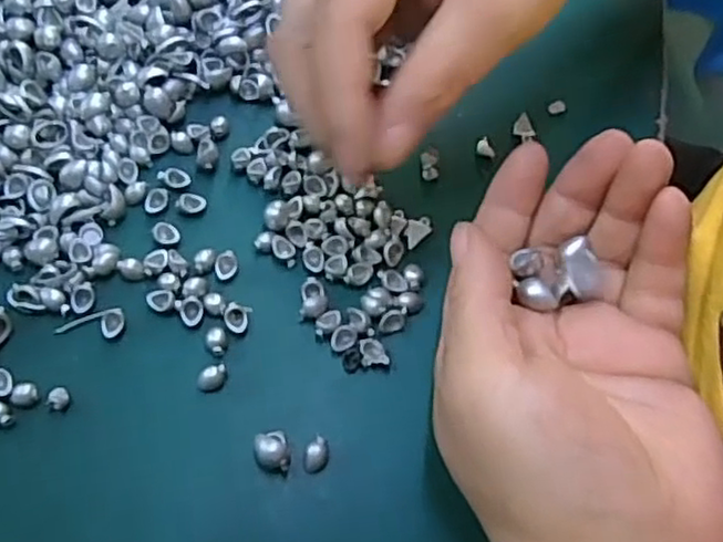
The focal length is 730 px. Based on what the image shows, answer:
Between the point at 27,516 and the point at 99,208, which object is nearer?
the point at 27,516

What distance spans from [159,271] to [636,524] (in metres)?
0.167

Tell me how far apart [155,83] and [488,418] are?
0.608ft

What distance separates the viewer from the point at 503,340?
0.194 m

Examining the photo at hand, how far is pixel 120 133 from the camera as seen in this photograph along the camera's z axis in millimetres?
280

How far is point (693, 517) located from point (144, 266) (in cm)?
18.4

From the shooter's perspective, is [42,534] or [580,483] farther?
[42,534]

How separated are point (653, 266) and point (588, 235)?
0.072 ft

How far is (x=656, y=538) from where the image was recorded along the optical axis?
0.581ft

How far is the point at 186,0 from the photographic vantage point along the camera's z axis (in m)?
0.298

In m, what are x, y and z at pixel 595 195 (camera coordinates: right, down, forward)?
(0.073, -0.024, 0.233)

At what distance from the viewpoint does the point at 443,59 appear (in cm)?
21.3

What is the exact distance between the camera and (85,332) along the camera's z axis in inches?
9.65

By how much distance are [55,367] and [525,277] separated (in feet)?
0.509

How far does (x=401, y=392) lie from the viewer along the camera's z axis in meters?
0.246

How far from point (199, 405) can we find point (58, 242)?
0.078m

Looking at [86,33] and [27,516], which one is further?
[86,33]

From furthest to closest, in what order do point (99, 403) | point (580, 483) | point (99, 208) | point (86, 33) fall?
point (86, 33), point (99, 208), point (99, 403), point (580, 483)

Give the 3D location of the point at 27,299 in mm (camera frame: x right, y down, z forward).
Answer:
(-114, 10, 245)

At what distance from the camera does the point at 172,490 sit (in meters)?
0.228

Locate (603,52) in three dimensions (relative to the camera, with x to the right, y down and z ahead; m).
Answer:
(0.105, -0.095, 0.325)

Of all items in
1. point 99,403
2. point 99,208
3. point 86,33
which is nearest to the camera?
point 99,403

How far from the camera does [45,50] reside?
283mm
